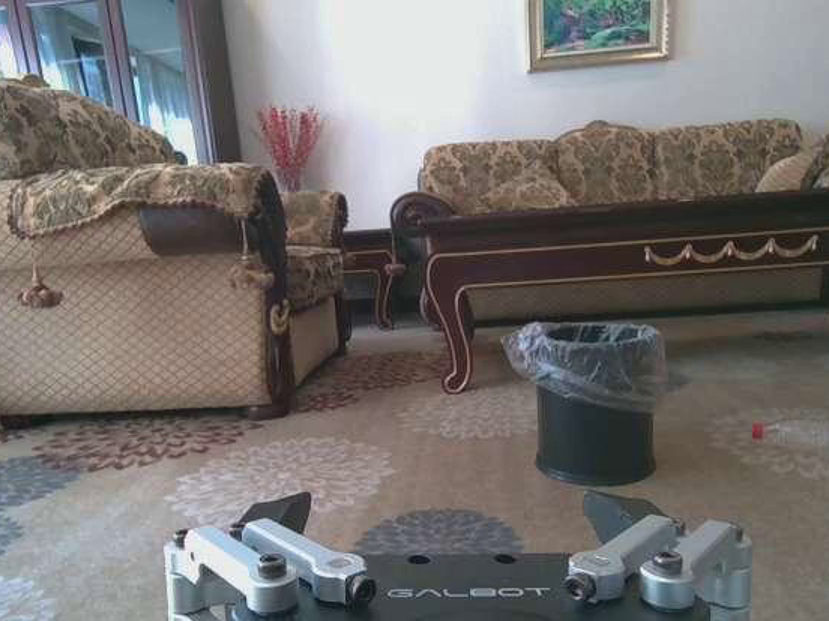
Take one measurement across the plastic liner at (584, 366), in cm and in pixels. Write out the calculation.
Physical size ≈ 26.9 cm
Endpoints: (513, 366), (665, 368)
Apparent size = √((665 - 513)² + (368 - 366)²) = 152 px
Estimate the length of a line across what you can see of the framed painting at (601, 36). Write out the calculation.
Physical size ≈ 77.7 cm
Endpoints: (530, 36), (669, 36)
Apparent size = 669 - 530 = 139 px
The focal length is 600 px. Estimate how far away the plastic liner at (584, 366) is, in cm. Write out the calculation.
Distance = focal length · physical size / apparent size = 600 · 26.9 / 152 = 106.2 cm
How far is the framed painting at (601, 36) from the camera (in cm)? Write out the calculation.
Distance = focal length · physical size / apparent size = 600 · 77.7 / 139 = 335.4 cm
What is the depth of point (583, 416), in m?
1.05
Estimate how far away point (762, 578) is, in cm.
75.8
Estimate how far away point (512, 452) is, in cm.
126.8
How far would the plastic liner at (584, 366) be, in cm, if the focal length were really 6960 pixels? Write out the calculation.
Distance = focal length · physical size / apparent size = 6960 · 26.9 / 152 = 1231.7 cm
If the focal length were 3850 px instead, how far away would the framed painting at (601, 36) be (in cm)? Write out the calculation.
Distance = focal length · physical size / apparent size = 3850 · 77.7 / 139 = 2152.1 cm
